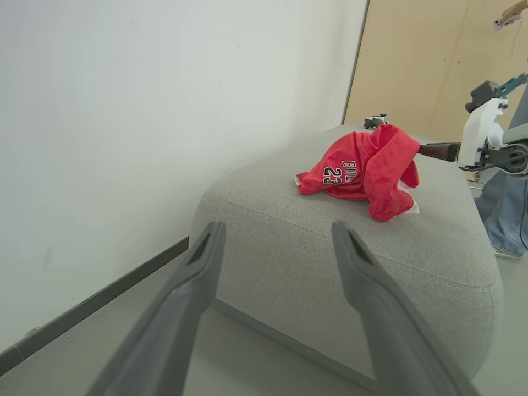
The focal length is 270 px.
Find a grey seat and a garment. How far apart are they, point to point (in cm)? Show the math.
Grey seat: pixel (318, 241), depth: about 44.0 cm
Garment: pixel (366, 170), depth: about 42.3 cm
Gap across the image: about 13.7 cm
Depth gap = 44.0 - 42.3 = 1.7 cm
Total distance = sqrt(gap across the image^2 + depth gap^2) = sqrt(13.7^2 + 1.7^2) = 13.8 cm
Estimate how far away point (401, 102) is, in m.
1.82
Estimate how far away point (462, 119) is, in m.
1.72
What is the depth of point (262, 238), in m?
0.47
